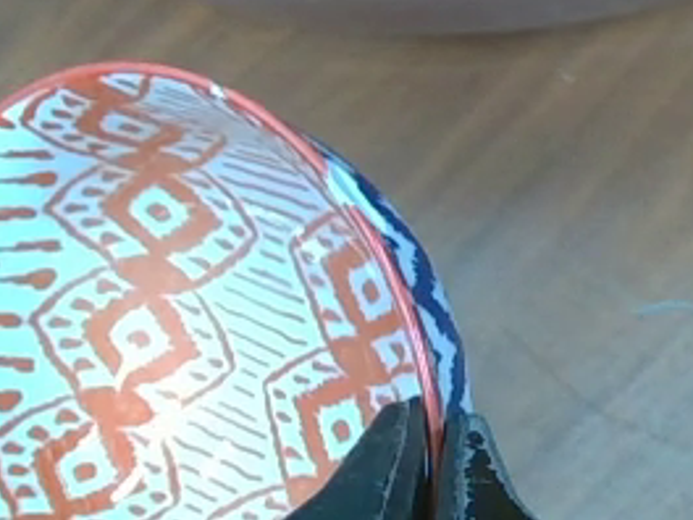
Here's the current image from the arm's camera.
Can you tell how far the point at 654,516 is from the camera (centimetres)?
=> 29.9 centimetres.
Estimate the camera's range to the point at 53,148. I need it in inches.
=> Roughly 7.6 inches.
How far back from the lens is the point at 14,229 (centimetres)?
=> Roughly 20.4 centimetres.
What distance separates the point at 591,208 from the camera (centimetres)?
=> That's 31.8 centimetres.
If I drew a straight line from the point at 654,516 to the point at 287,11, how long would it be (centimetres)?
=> Approximately 19.5 centimetres.
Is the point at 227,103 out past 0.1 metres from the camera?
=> yes
